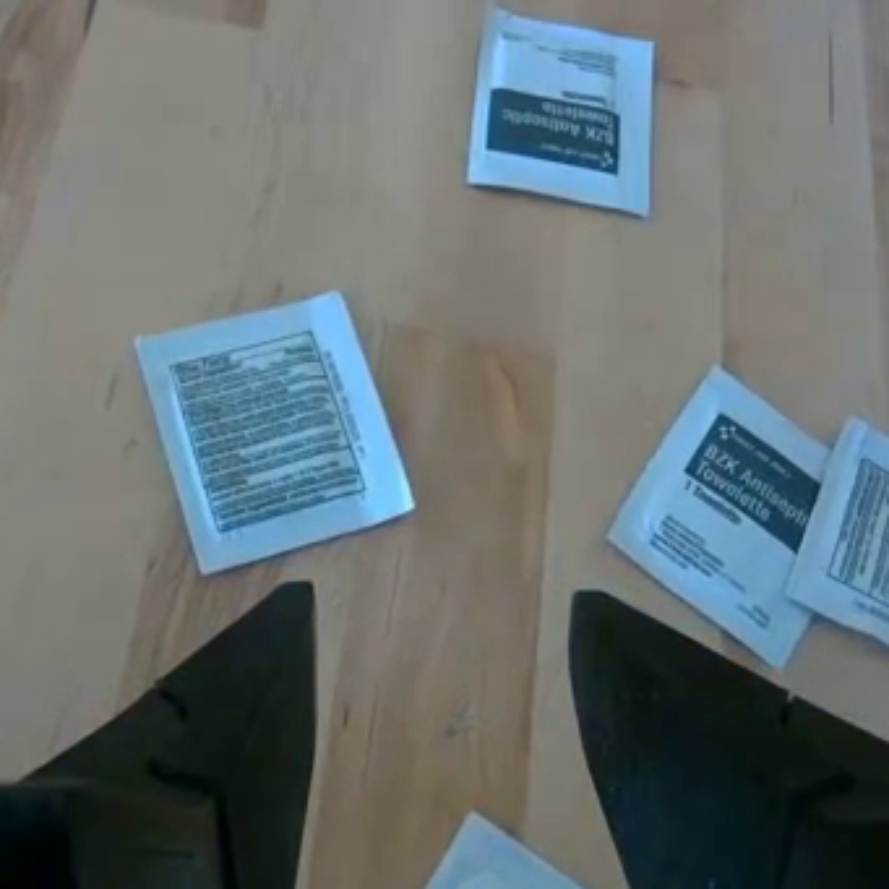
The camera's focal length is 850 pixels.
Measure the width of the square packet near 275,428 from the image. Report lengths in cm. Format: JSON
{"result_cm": 5.0}
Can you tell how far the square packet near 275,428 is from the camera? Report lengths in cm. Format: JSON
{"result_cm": 19.1}
